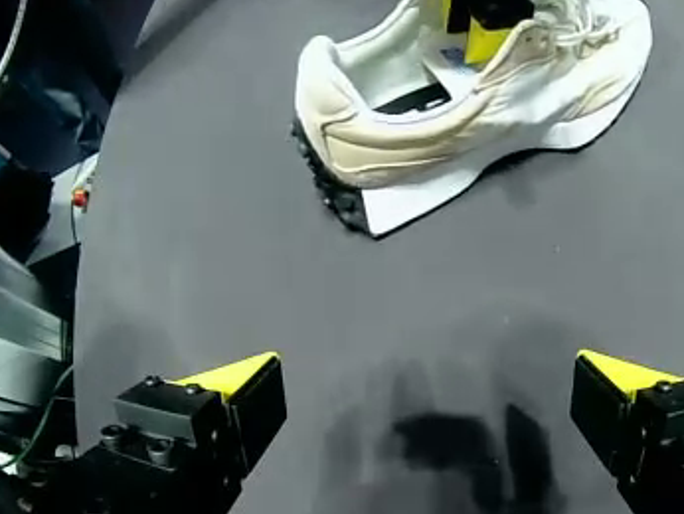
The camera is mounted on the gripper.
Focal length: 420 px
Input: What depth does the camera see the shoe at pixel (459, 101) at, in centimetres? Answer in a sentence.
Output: The z-distance from the camera to the shoe at pixel (459, 101) is 20.2 centimetres.
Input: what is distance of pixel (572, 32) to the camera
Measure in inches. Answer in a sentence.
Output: The distance between the lens and pixel (572, 32) is 7.5 inches.
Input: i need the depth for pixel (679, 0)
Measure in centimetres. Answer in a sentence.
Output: The estimated depth of pixel (679, 0) from the camera is 27.1 centimetres.
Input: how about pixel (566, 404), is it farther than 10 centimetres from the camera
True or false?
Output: true
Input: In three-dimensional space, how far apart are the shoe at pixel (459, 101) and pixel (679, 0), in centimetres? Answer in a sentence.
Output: The direct distance between the shoe at pixel (459, 101) and pixel (679, 0) works out to 34.7 centimetres.
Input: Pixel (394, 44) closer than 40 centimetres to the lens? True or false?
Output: true
